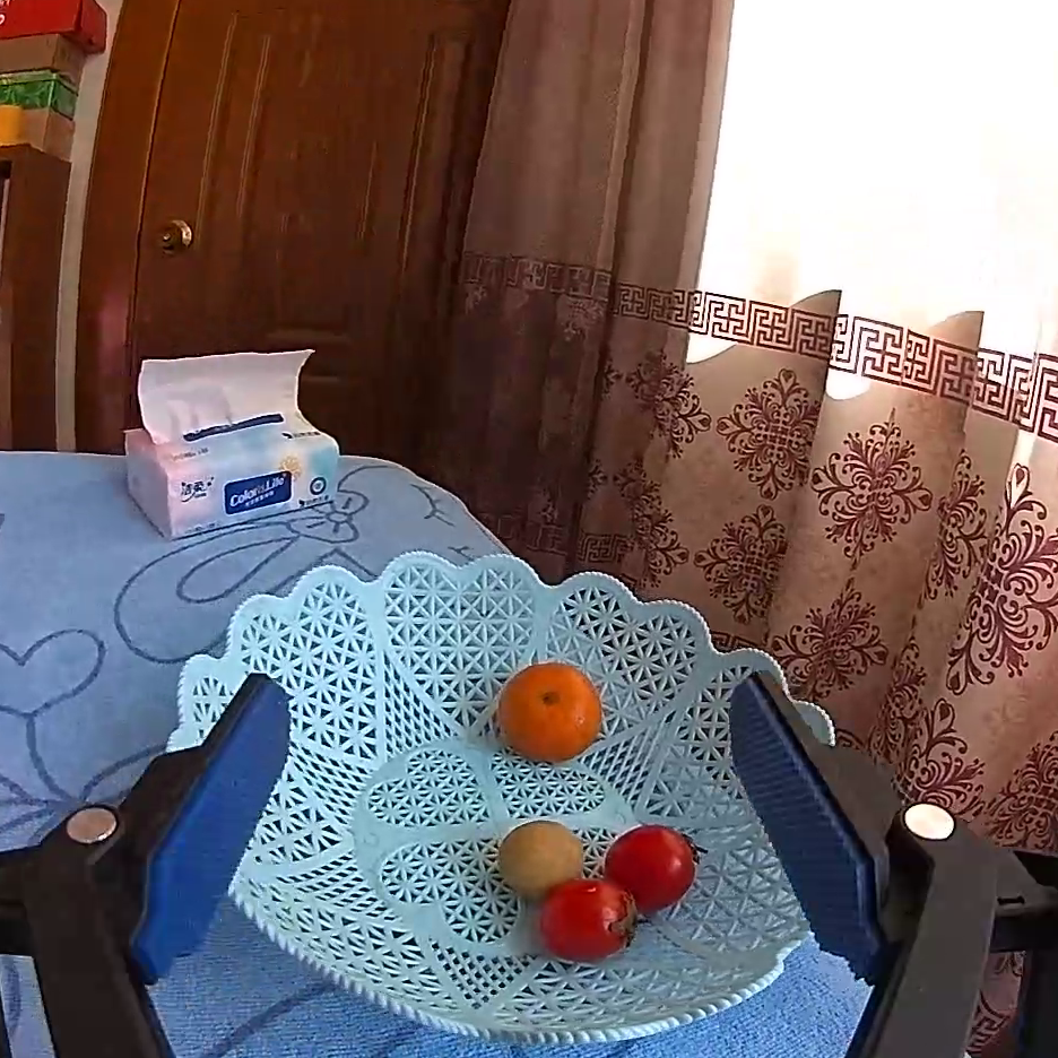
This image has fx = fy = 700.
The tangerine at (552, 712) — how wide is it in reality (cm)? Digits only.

4.0

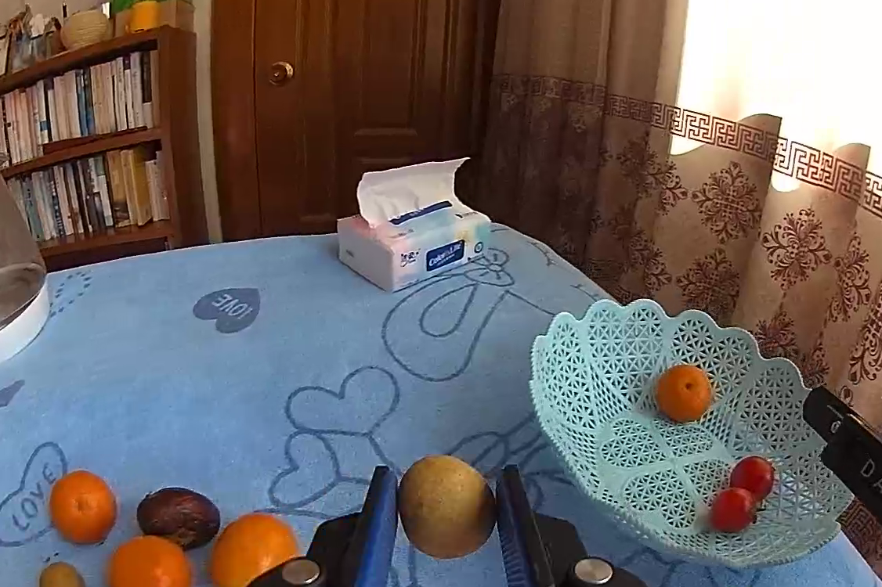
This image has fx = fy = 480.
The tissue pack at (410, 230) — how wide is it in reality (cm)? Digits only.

12.9

